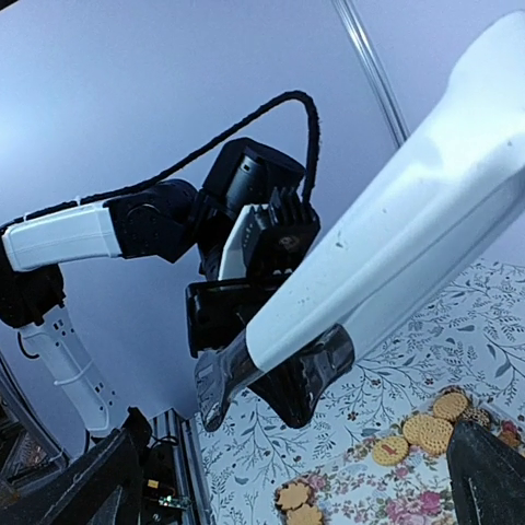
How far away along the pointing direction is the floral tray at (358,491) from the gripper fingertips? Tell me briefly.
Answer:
The approach depth from the fingertips to the floral tray at (358,491) is about 16.9 cm.
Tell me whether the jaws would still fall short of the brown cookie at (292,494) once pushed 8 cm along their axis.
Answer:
Yes.
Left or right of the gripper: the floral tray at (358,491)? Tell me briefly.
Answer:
The lateral correction needed for the floral tray at (358,491) is to the right.
